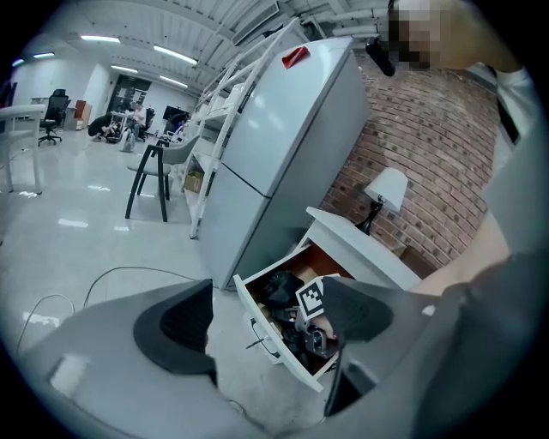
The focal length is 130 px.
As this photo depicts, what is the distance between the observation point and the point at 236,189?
611mm

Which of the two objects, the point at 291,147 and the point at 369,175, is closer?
the point at 291,147

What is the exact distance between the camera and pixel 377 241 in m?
0.667

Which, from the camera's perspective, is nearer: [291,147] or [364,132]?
[291,147]

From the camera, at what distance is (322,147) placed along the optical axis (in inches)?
20.70

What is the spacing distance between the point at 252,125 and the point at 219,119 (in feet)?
2.517

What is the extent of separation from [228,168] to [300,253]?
0.584m

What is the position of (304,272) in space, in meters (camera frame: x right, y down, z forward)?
(0.125, 0.210, 0.475)

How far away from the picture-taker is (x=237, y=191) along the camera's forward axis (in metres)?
0.605

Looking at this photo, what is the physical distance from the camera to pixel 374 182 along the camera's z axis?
1.823 feet

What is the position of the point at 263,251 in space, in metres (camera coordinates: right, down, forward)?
(-0.053, 0.193, 0.737)

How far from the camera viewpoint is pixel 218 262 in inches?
28.93

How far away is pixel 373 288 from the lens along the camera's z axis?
5.3cm

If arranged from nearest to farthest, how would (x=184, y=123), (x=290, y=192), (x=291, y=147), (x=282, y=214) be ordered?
(x=291, y=147) → (x=290, y=192) → (x=282, y=214) → (x=184, y=123)

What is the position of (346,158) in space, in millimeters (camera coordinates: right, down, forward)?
(485, -401, 745)

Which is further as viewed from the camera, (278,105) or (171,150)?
(171,150)

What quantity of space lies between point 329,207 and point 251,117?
76.1 cm

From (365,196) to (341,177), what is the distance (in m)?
0.218

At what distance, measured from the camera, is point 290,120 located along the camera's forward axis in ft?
1.356

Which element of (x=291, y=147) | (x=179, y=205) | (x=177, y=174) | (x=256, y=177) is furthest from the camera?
(x=177, y=174)

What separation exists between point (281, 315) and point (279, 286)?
0.240ft

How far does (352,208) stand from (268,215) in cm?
59.6

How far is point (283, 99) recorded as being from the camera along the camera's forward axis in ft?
1.426
